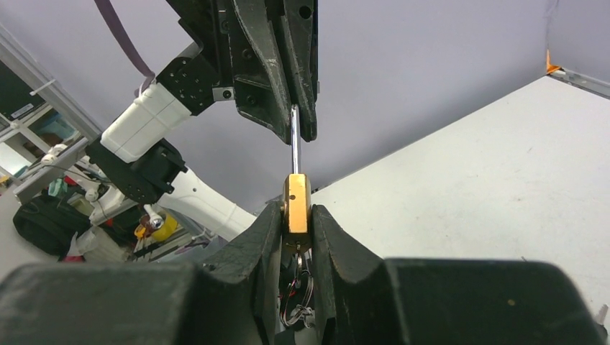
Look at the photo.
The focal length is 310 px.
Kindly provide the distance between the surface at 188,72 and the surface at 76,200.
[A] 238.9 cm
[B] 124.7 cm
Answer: [A] 238.9 cm
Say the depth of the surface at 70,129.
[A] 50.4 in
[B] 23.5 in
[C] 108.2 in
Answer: [C] 108.2 in
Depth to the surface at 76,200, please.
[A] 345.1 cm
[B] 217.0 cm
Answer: [B] 217.0 cm
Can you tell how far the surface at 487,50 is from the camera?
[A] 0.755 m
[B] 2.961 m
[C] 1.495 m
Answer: [A] 0.755 m
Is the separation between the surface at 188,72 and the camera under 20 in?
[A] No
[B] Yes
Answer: [B] Yes
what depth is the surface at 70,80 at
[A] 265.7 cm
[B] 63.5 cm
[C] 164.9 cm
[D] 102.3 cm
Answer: [B] 63.5 cm
